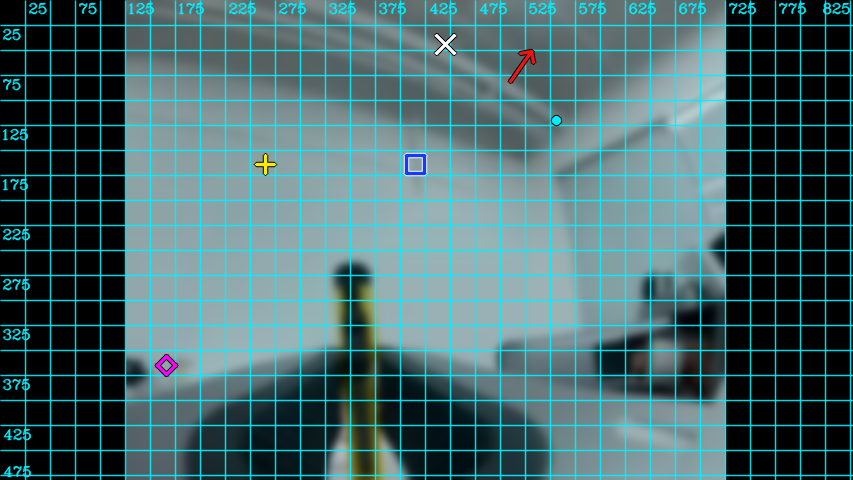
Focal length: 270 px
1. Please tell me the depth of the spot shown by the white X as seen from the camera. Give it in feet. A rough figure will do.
The spot shown by the white X sits about 8 feet away.
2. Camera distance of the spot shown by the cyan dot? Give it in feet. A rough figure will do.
About 8 feet from the camera.
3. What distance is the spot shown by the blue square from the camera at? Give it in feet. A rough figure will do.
7 feet.
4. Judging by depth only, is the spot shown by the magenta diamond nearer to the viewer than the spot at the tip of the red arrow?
Yep.
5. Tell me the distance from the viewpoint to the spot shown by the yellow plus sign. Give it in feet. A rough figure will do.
4 feet from the camera.
